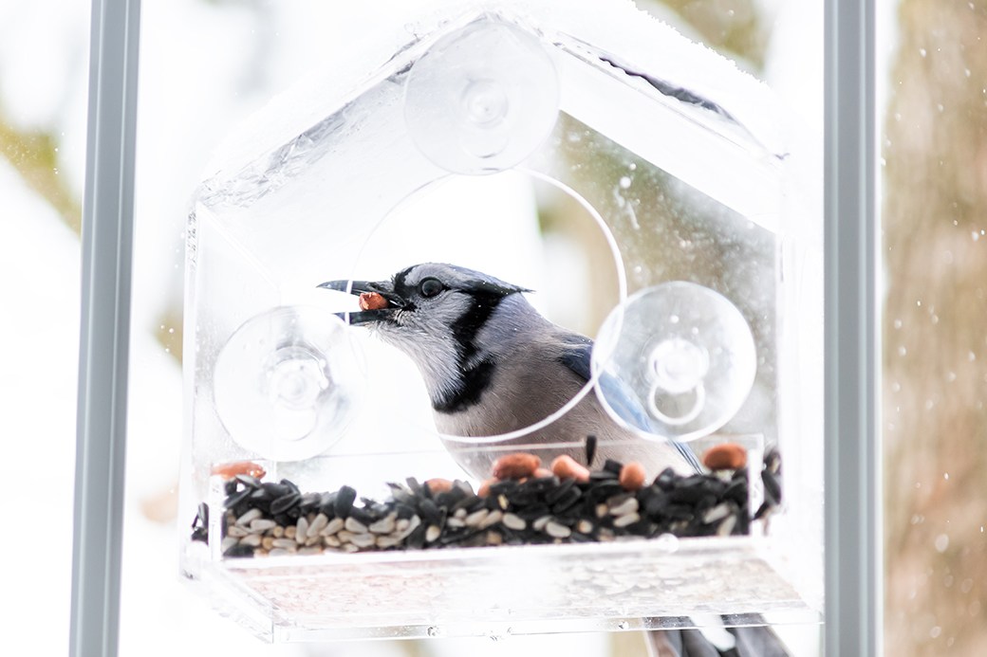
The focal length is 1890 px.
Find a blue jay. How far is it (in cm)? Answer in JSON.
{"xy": [520, 392], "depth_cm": 56.6}
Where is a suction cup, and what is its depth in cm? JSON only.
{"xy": [674, 362], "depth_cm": 50.3}
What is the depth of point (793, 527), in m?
0.49
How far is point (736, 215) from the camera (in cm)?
53.7
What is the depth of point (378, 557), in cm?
50.9
